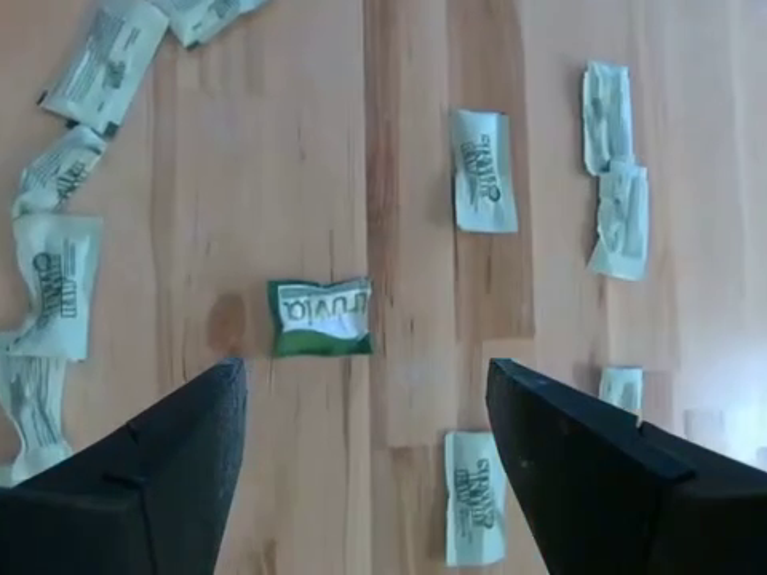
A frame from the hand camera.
> Which way does the green packet at pixel 321,312 have to go in the picture to reach the pale green-and-white packet at pixel 484,192? Up or down?
A) down
B) up
B
> Would the fingertips stop short of the pale green-and-white packet at pixel 484,192 with the gripper advancing 8cm?
A) No
B) Yes
B
> The pale green-and-white packet at pixel 484,192: move left or right to align with the gripper?
A) left
B) right
A
> For horizontal alignment with the stationary gripper, must the green packet at pixel 321,312 be moved to the left?
A) Yes
B) No
B
